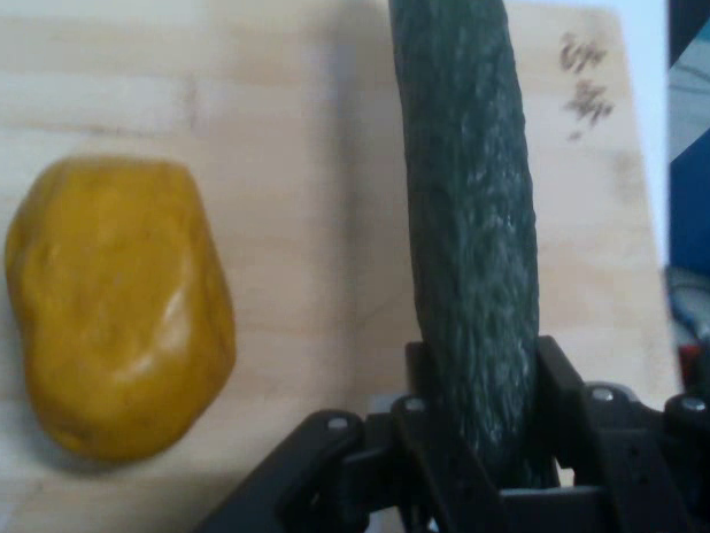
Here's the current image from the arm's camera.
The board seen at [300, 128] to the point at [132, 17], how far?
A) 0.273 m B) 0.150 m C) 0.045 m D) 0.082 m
D
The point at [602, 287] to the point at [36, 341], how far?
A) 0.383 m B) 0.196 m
B
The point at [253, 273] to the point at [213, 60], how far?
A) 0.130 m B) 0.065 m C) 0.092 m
C
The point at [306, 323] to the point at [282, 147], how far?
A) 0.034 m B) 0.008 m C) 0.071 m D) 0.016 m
C
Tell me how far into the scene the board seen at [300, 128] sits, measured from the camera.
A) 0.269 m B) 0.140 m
A
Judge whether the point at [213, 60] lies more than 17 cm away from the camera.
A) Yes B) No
A
